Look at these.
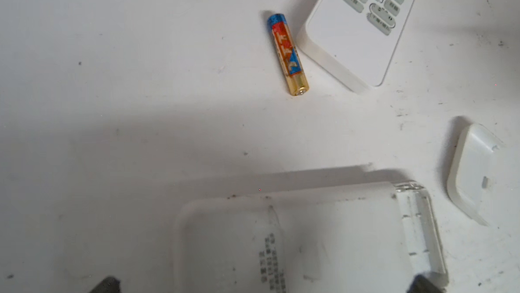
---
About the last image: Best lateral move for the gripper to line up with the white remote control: right.
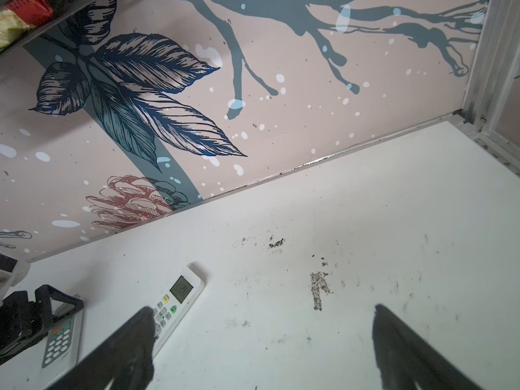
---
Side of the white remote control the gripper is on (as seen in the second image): right
